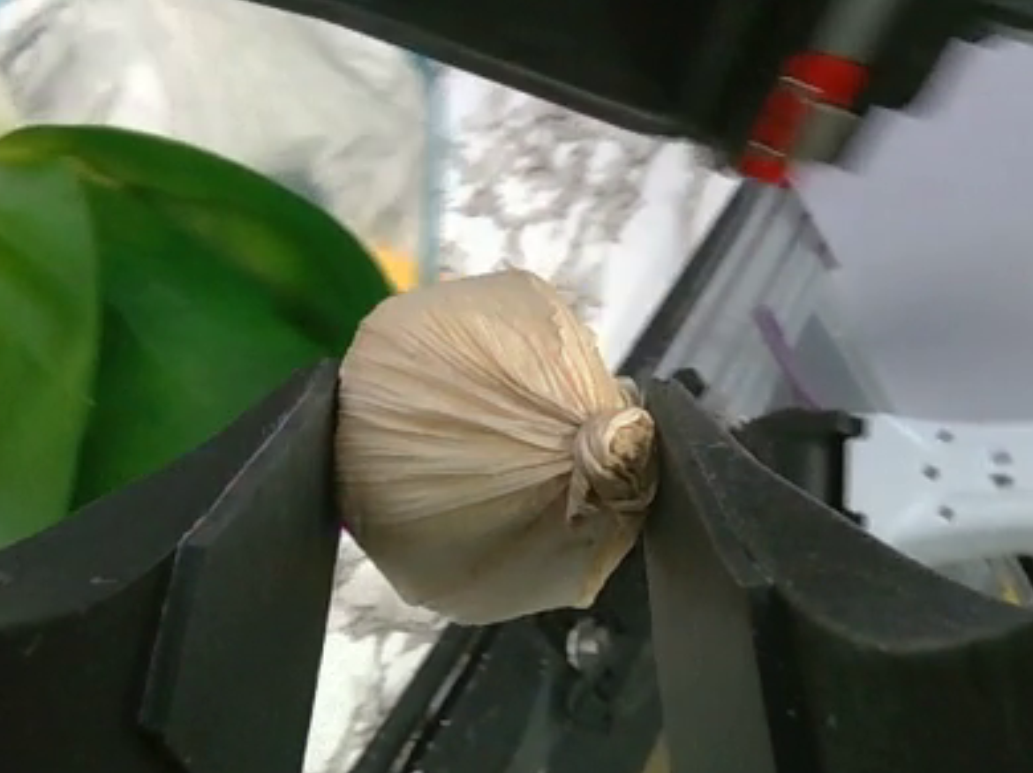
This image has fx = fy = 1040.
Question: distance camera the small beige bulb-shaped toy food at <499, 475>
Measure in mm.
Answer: I'd estimate 127 millimeters.

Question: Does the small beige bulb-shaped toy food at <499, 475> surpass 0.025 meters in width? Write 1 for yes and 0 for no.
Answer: 1

